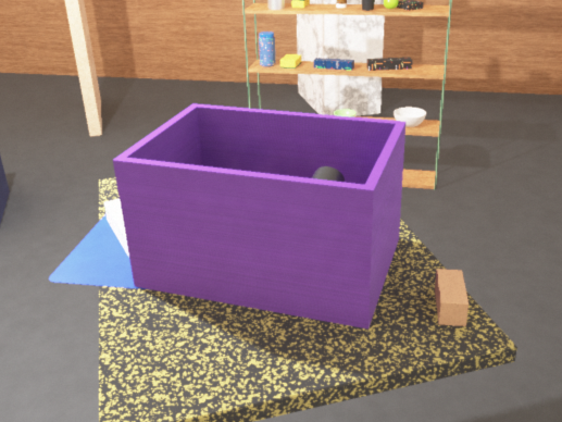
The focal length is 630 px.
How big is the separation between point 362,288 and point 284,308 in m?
0.129

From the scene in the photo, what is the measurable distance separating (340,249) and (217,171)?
0.650 ft

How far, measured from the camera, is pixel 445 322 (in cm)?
89.0

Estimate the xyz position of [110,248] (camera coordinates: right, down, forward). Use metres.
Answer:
(-0.302, 0.066, 1.113)

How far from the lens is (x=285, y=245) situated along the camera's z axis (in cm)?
87.1

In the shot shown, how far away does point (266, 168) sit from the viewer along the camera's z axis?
111.3 cm

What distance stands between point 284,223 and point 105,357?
0.996 ft

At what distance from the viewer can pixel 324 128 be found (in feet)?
3.414

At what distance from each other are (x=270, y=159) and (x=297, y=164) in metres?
0.050

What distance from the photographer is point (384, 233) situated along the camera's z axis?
0.924m

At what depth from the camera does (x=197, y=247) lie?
3.037ft

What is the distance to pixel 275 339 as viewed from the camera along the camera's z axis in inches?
34.58

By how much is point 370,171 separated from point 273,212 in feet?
0.862

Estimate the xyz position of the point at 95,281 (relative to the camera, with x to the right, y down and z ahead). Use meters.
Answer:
(-0.302, 0.114, 1.024)

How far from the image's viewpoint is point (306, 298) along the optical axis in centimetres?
90.2

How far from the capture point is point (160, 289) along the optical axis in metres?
0.990

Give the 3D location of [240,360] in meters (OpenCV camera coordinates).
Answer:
(-0.054, 0.201, 0.844)

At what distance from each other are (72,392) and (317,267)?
125.8cm
